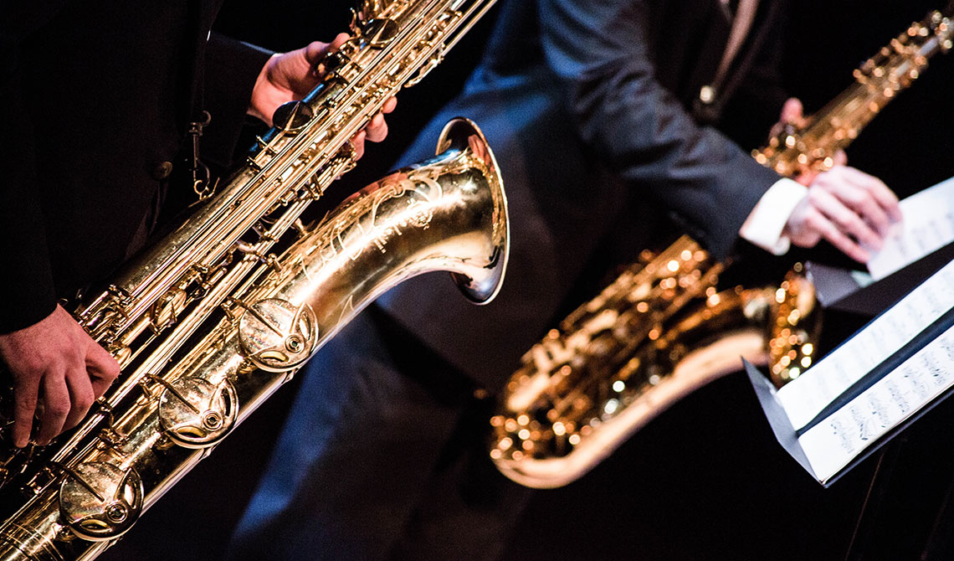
point [125, 441] or point [703, 223] in front:
point [125, 441]
the saxophone bell rim at [502, 239] depth from viewpoint:
1.072 m
viewer distance to the white shirt cuff:
1.180 m
point [340, 260] camera depth:
1.009 m
point [807, 413] camera depth:
0.855 m
